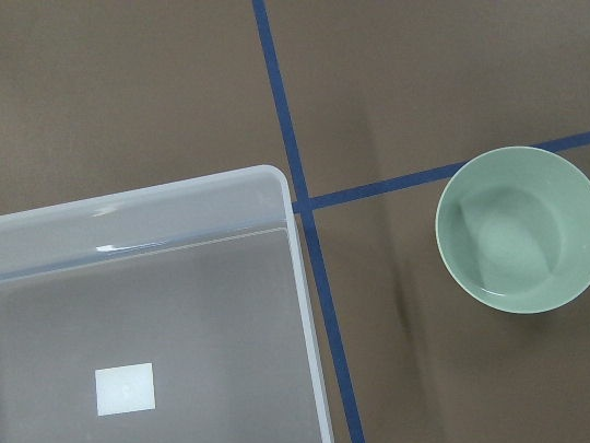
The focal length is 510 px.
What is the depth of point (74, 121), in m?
0.43
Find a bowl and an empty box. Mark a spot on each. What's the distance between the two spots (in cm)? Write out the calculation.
Bowl: pixel (523, 230), depth ≈ 40.3 cm
Empty box: pixel (290, 219), depth ≈ 31.4 cm
Offset in the image plane ≈ 17.5 cm
Depth offset = 40.3 − 31.4 = 8.9 cm
Straight-line distance = √(offset in the image plane² + depth offset²) = √(17.5² + 8.9²) = 19.6 cm
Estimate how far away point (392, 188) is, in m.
0.41
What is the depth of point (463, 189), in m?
0.40
